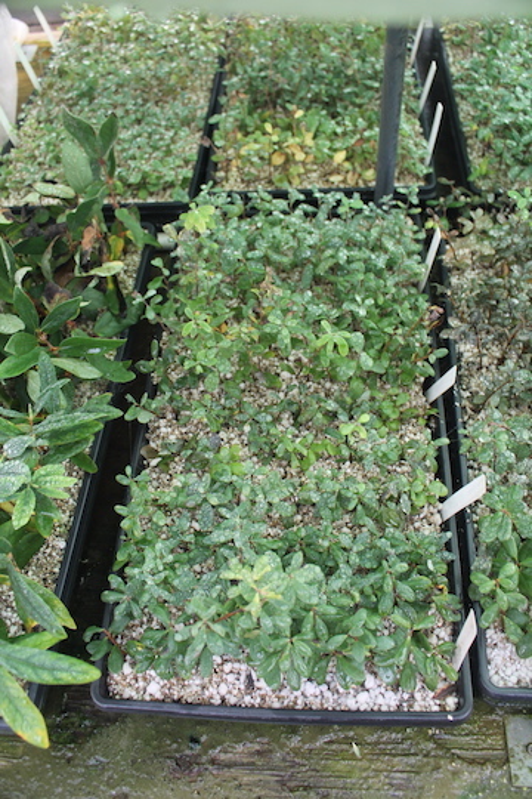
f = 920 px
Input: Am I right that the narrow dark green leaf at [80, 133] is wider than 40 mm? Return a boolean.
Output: false
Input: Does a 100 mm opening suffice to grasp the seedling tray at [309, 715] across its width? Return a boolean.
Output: false
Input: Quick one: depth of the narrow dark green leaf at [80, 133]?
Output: 895 mm
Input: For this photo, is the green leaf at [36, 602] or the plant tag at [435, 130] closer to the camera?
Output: the green leaf
